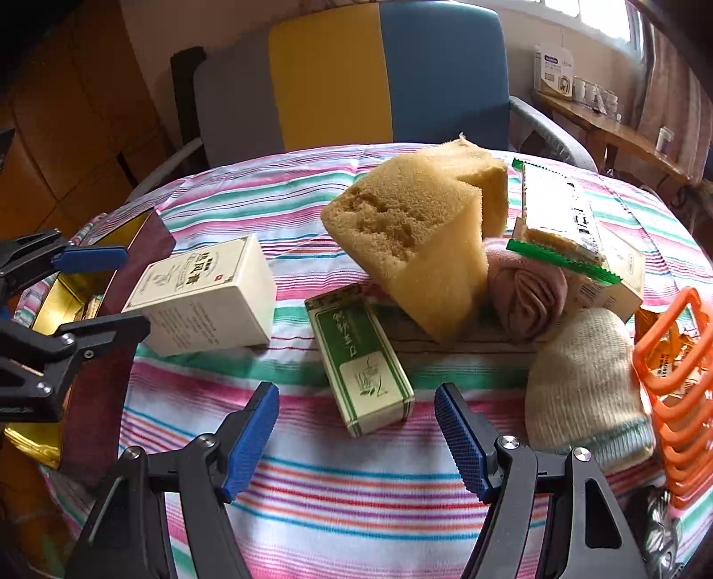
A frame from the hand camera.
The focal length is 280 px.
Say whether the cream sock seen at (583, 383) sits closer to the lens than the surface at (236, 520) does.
Yes.
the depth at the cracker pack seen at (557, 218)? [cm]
Approx. 10.3 centimetres.
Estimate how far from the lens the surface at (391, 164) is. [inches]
Approx. 4.9 inches.
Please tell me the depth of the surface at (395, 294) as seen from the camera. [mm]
Approx. 104 millimetres.
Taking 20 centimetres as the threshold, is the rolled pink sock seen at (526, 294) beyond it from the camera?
No.
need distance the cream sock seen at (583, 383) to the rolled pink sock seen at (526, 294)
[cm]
Approx. 5.5 centimetres.
